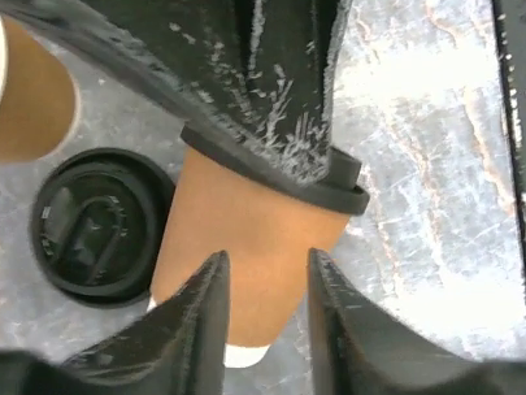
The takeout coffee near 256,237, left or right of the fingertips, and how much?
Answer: Left 0.5 centimetres.
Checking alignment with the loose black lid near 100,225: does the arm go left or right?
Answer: Left.
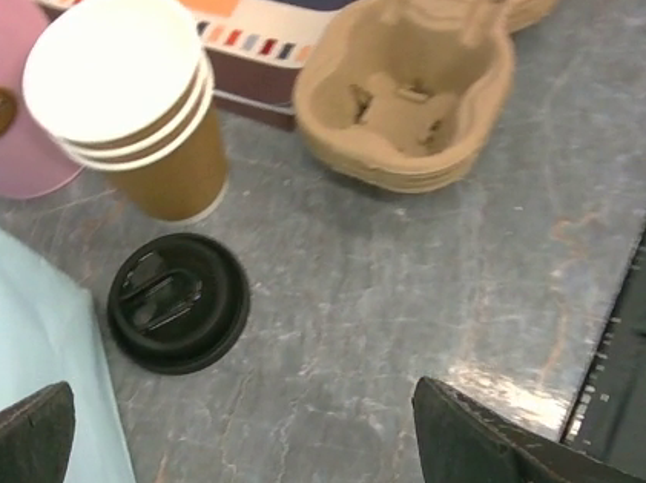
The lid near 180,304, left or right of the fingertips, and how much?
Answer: Left 3.9 centimetres.
